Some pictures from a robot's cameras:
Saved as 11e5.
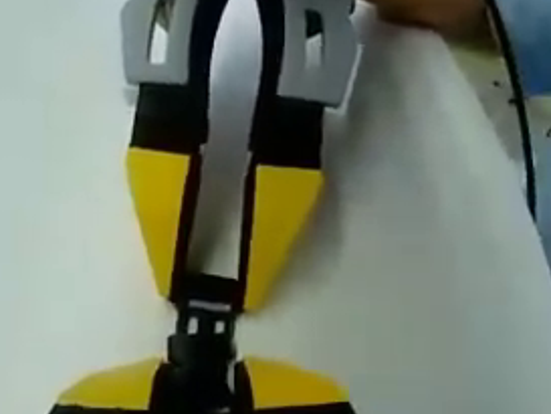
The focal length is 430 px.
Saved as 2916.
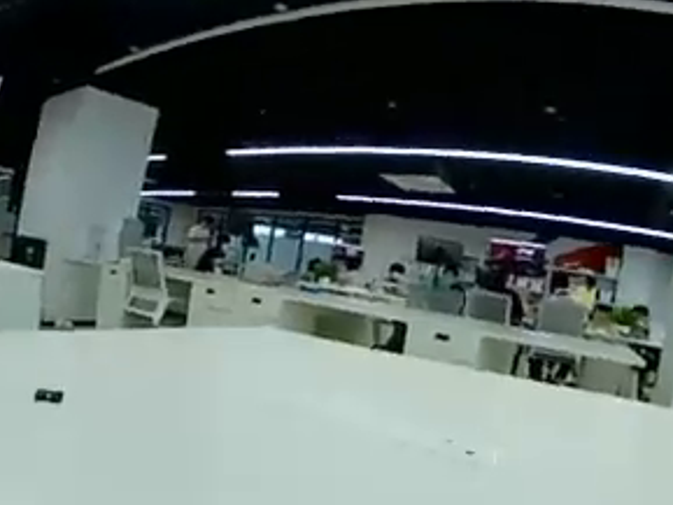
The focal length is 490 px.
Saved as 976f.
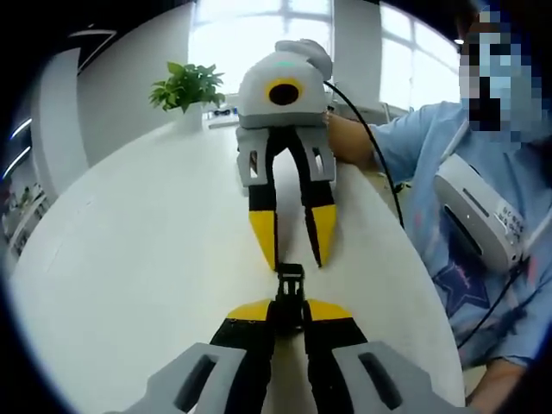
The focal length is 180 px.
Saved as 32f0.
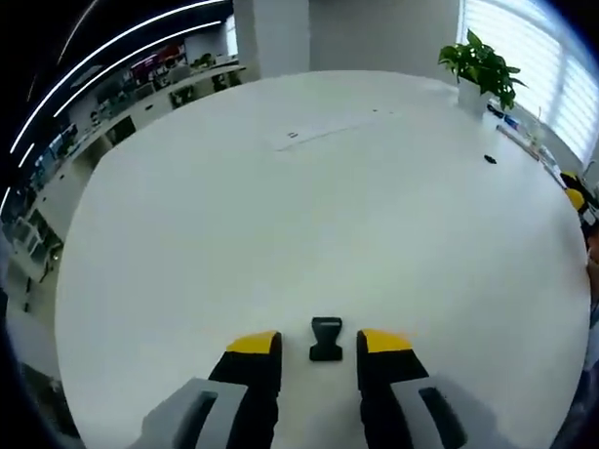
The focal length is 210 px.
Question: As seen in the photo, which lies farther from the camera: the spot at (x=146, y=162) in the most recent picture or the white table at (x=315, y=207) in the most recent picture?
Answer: The spot at (x=146, y=162) in the most recent picture, by depth.

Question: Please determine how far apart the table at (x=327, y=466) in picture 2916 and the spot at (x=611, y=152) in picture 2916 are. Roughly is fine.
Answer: ~4181 mm

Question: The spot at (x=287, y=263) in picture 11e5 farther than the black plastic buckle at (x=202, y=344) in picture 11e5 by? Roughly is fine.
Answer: Roughly 33 mm.

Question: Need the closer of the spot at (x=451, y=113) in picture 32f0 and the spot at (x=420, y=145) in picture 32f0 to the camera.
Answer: Pretty sure it's the spot at (x=420, y=145) in picture 32f0.

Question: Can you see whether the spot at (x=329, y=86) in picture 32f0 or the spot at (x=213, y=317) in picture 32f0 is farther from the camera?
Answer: The spot at (x=329, y=86) in picture 32f0, by depth.

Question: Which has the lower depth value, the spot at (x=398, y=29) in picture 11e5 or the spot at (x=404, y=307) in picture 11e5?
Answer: The spot at (x=404, y=307) in picture 11e5, I think.

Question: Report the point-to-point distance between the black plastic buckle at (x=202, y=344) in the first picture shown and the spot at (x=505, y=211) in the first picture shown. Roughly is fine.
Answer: Roughly 153 mm in a straight line.

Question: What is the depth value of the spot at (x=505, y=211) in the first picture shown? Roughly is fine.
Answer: I'd say 188 mm.

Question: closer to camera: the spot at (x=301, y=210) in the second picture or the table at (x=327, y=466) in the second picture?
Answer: That's the table at (x=327, y=466) in the second picture.

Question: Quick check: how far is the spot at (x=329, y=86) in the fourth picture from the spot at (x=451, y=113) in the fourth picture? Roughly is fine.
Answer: Roughly 365 mm in a straight line.

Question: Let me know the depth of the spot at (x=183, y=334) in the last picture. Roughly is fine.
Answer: 116 mm from the camera.

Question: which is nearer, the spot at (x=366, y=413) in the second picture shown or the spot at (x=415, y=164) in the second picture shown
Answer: Should be the spot at (x=366, y=413) in the second picture shown.

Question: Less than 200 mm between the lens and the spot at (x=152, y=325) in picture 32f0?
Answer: yes

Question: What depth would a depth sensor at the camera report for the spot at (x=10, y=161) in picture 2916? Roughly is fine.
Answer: Its depth is about 4655 mm.

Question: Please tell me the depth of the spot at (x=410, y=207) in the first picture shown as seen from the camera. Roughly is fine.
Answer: Its depth is about 180 mm.

